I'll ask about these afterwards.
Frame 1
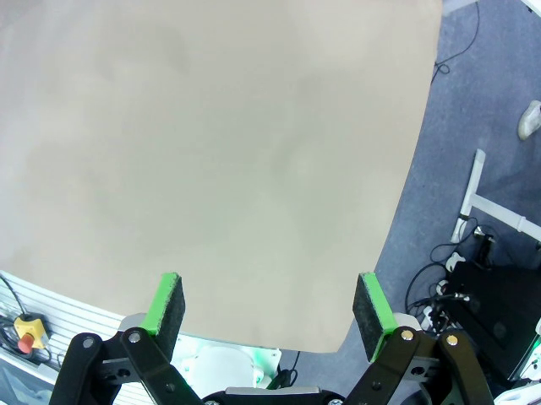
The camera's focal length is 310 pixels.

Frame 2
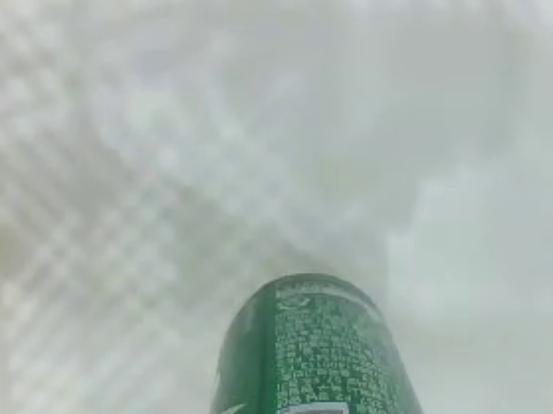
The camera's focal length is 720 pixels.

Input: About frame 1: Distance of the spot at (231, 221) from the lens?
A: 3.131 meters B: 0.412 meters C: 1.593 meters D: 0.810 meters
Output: B: 0.412 meters
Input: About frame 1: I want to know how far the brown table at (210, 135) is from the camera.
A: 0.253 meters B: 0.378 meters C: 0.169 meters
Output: B: 0.378 meters
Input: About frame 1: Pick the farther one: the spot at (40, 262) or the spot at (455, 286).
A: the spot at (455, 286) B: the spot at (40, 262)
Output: A: the spot at (455, 286)
